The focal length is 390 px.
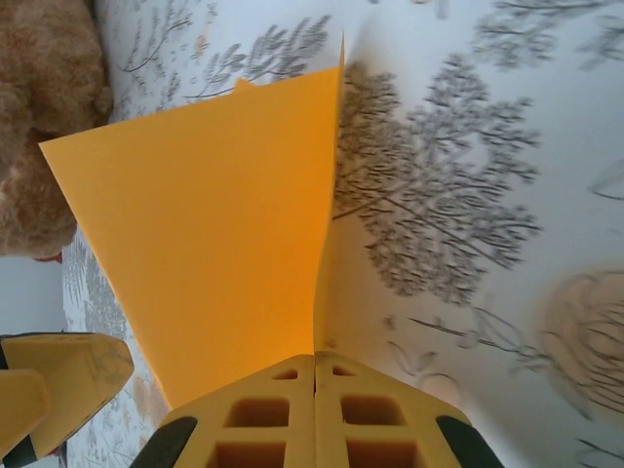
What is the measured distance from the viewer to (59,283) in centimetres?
57.9

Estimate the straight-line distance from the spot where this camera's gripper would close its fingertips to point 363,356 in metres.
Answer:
0.026

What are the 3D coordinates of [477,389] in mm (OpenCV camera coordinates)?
(38, 36, 89)

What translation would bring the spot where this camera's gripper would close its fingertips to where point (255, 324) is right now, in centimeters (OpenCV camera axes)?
(-1.8, -0.6, 2.5)

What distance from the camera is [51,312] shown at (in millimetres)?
573

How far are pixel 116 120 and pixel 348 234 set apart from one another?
26.3 centimetres

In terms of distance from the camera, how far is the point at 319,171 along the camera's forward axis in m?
0.115

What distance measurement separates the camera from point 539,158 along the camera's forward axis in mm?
77

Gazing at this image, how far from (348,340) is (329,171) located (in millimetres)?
53

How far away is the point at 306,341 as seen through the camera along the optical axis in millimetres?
119

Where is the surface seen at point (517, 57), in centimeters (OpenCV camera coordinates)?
(4.3, -3.7, 8.0)

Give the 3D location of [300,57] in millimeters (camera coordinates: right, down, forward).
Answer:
(-4, -61, 132)

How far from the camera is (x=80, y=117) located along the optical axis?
11.55 inches

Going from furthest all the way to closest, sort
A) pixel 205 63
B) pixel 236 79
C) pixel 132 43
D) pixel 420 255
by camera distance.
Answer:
pixel 132 43
pixel 205 63
pixel 236 79
pixel 420 255

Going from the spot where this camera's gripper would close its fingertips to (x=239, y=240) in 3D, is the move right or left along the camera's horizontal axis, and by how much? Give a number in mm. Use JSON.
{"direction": "left", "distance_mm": 23}

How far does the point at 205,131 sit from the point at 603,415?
4.44 inches

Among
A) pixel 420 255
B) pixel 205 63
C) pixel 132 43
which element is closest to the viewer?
pixel 420 255

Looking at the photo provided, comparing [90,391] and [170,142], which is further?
[90,391]

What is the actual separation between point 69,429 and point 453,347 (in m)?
0.184

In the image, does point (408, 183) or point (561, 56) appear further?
point (408, 183)

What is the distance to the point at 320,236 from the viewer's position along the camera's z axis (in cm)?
11.7

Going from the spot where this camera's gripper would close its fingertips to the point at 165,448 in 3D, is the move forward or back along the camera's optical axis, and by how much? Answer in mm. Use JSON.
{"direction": "back", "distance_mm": 38}

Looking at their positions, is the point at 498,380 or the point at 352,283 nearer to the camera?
the point at 498,380

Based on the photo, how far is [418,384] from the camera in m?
0.101

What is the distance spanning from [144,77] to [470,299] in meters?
0.247

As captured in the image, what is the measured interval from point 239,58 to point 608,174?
0.141 m

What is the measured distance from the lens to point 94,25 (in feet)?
1.061
